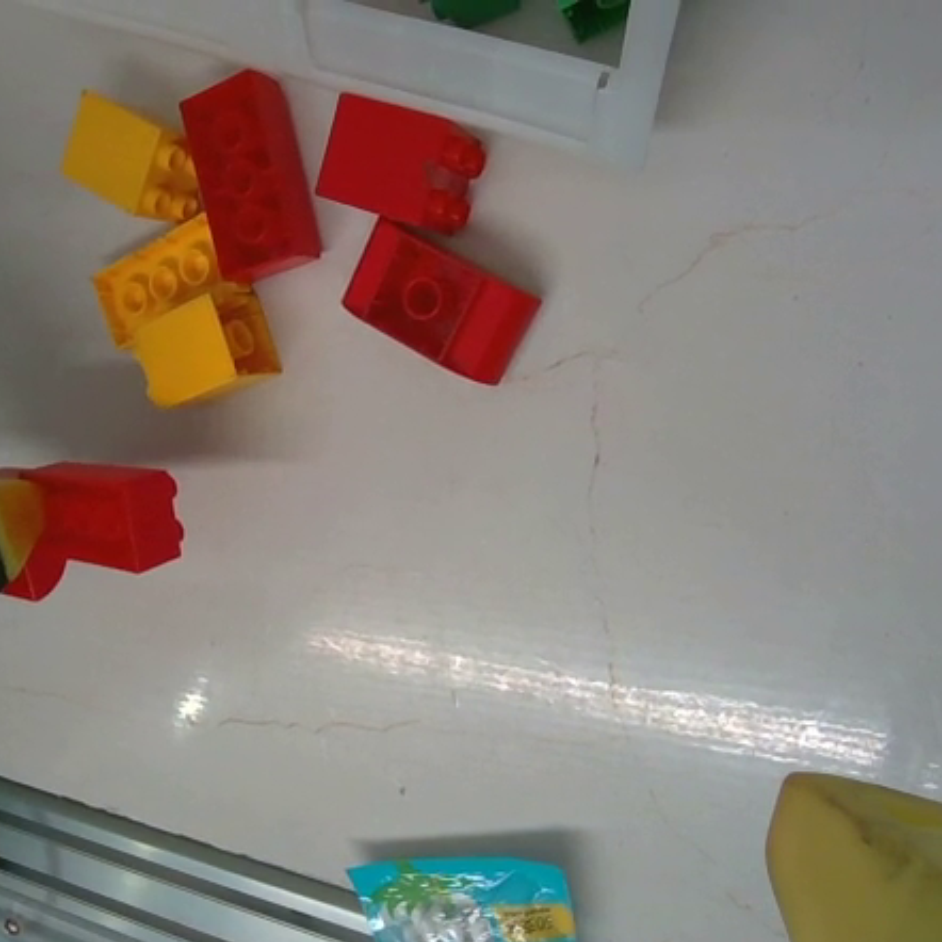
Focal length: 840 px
Of the white translucent plastic tray at column 514, row 75 and the snack packet, the object with the smaller distance to the gripper's fingertips is the white translucent plastic tray.
For the snack packet to get to the red sloped lego at column 239, row 128, it must be dragged across the image to the left.
In image terms, the vertical direction the red sloped lego at column 239, row 128 must move to reach the snack packet is down.
